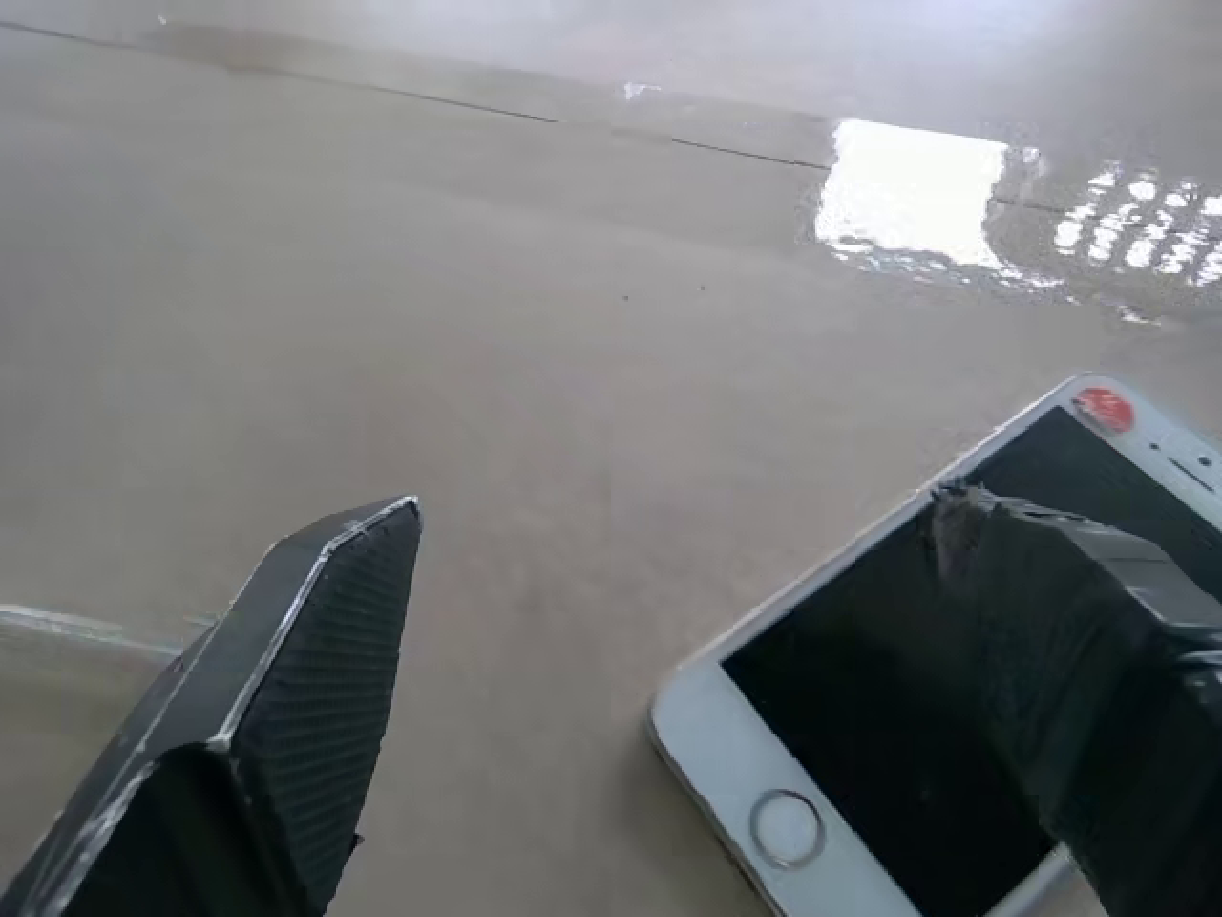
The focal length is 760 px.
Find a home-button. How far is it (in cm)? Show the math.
Location: (787, 826)
Edges: (751, 829), (823, 829)
Size in pixels = 823 - 751 = 72 px
True size ≈ 1.1 cm
Distance from the camera = focal length × true size / size in pixels = 760 × 1.1 / 72 = 11.6 cm
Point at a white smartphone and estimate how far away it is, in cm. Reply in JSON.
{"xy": [812, 730], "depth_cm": 11.9}
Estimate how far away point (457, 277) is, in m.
0.190
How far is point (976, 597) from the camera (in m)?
0.092
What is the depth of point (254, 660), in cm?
6.2
